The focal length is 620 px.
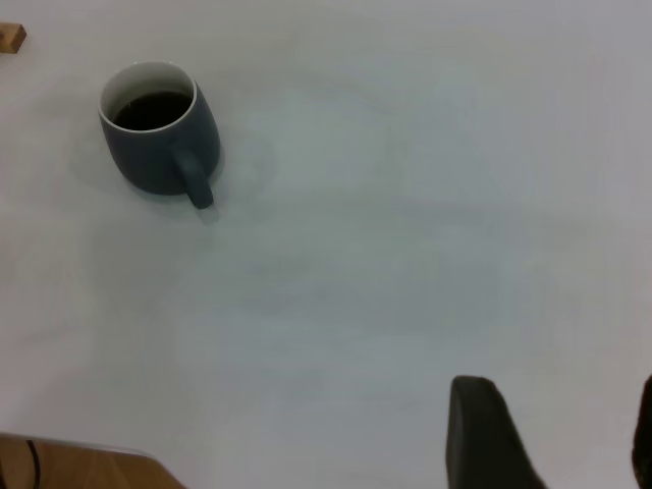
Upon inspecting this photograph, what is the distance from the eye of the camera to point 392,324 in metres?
0.508

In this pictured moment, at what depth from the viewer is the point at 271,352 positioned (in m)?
0.495

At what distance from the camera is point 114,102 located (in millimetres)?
538

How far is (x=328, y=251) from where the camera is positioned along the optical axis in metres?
0.541

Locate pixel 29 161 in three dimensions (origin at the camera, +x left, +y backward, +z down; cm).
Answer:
(27.4, -58.9, -8.3)

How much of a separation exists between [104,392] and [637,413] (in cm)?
40.5

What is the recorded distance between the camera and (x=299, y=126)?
24.05 inches

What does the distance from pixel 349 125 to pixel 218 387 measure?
0.935 feet

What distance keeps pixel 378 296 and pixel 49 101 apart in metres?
0.386

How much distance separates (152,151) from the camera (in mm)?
515

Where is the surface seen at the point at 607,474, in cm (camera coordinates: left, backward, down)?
(-20.7, -45.0, 16.2)

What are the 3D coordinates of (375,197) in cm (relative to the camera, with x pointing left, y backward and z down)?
(-5.1, -57.0, -4.9)

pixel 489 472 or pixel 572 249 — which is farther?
pixel 572 249

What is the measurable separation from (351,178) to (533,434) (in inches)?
10.52

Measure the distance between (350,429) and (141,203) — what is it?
0.276 metres

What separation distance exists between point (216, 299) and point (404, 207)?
18.8 cm

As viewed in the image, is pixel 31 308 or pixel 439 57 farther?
pixel 439 57

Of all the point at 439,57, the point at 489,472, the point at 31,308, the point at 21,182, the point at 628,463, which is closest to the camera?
the point at 489,472

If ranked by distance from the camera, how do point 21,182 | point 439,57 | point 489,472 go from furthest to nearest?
point 439,57
point 21,182
point 489,472

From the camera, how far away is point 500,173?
58.2 centimetres

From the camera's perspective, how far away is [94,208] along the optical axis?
1.848 ft

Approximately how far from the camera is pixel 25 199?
0.568m
